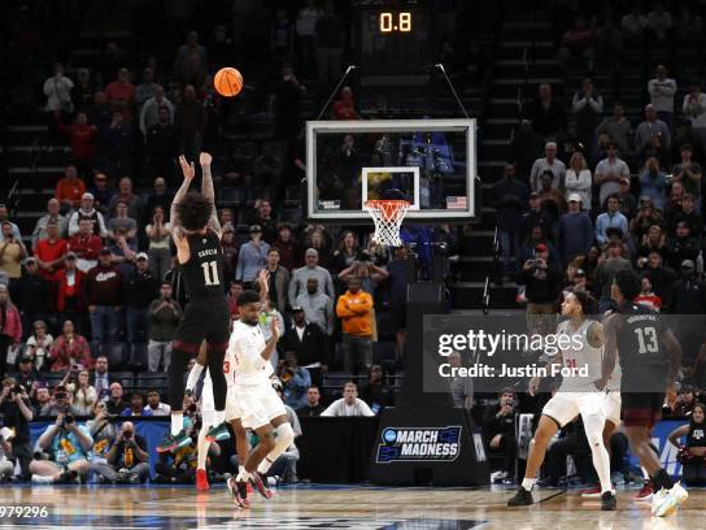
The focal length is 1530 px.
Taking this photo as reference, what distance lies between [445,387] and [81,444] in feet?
18.2

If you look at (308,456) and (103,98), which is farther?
(103,98)

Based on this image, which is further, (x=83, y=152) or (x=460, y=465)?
(x=83, y=152)

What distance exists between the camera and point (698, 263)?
23.7 m

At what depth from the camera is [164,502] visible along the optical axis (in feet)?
55.7

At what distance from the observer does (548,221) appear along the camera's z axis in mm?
24675

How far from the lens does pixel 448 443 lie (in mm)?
19642

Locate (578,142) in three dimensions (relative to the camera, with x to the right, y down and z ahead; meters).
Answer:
(3.95, -2.15, 26.86)

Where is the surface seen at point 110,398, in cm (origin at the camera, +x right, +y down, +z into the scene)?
(-362, 199, 2286)

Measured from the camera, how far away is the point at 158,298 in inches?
969

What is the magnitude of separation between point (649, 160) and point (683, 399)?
207 inches

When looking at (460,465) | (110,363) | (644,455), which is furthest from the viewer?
(110,363)

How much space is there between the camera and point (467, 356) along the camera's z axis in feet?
72.5

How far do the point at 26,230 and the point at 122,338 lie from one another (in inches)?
181

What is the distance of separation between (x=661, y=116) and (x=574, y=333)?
41.7 feet

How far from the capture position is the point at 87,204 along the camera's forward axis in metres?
25.6

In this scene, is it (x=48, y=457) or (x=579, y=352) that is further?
(x=48, y=457)

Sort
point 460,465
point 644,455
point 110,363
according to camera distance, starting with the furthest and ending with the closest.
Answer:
point 110,363, point 460,465, point 644,455

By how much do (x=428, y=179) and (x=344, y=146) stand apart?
119 centimetres

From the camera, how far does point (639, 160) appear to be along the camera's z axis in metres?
26.7

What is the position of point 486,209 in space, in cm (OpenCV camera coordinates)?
(240, -100, 2761)

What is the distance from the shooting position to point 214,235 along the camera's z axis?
14116 mm

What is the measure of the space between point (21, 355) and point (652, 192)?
417 inches
